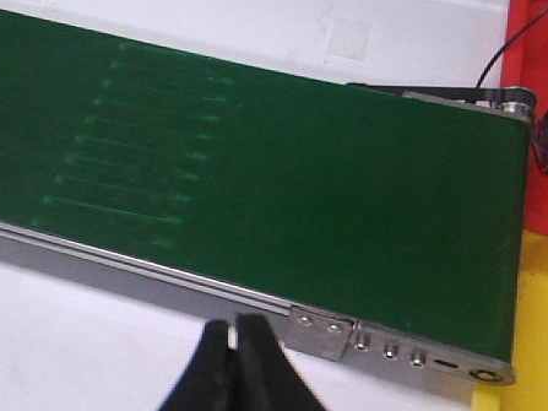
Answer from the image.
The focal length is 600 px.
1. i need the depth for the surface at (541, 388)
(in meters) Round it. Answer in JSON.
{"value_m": 0.37}
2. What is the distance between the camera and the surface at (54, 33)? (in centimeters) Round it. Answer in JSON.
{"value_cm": 40}
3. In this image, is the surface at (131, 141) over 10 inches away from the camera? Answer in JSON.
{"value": true}
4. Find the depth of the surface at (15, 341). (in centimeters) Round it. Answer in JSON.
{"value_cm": 37}
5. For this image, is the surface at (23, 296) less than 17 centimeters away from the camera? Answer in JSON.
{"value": false}
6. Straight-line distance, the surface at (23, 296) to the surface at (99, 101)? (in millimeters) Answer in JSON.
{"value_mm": 135}
